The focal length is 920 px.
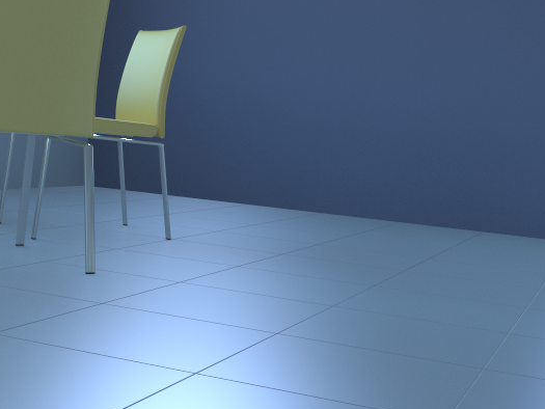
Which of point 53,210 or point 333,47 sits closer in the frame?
point 53,210

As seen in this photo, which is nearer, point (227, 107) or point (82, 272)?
point (82, 272)

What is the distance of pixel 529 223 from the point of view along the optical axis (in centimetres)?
414

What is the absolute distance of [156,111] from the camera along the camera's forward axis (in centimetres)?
294

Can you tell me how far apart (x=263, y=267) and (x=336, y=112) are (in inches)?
77.7

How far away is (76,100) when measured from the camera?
2.21m

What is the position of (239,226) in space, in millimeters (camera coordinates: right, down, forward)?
(-129, 85, 3581)

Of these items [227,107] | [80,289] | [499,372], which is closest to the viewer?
[499,372]

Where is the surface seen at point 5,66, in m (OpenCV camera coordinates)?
(-0.61, -0.31, 2.08)

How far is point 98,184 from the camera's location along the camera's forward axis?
4.95 meters

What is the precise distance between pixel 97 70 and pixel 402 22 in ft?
7.78

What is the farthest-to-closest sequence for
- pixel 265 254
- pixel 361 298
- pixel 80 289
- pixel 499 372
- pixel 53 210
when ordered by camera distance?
pixel 53 210
pixel 265 254
pixel 361 298
pixel 80 289
pixel 499 372

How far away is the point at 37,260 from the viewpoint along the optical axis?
2.39m

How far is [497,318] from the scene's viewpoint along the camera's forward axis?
6.99 ft

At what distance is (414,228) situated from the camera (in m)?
4.09

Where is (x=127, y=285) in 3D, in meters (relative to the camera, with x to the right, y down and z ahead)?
(-0.34, 0.19, 2.14)

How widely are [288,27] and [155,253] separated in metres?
2.14

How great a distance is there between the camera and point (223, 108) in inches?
183

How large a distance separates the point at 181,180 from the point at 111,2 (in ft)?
3.40

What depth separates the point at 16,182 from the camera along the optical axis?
4.41 meters

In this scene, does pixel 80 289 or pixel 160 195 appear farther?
pixel 160 195

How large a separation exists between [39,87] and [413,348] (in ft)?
3.44

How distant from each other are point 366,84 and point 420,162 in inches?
17.8
